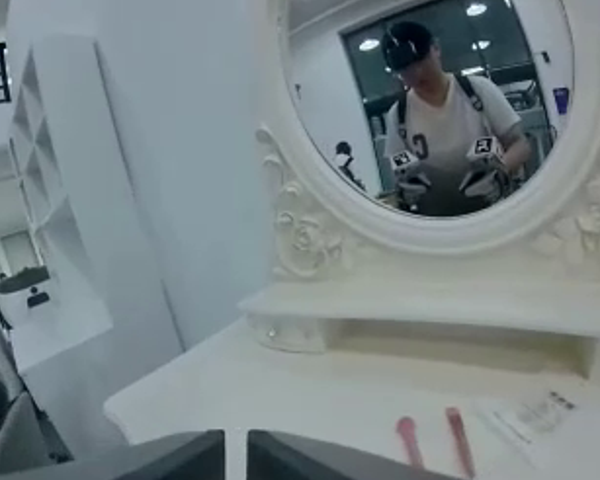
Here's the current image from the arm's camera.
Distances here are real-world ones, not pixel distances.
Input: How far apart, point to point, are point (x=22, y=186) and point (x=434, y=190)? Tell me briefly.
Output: approx 191.7 cm
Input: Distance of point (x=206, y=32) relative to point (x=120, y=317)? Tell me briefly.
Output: Approximately 95.0 cm.
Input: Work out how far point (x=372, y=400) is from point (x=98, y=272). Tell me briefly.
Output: Straight line: 95.6 cm.
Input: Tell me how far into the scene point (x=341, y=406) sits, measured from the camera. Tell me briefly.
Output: Its depth is about 35.6 cm.
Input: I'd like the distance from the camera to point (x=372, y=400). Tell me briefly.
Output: I'd estimate 35.8 cm.
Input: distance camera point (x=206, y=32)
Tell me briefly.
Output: That's 64.9 cm.
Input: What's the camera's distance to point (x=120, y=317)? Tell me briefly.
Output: 91.4 cm.
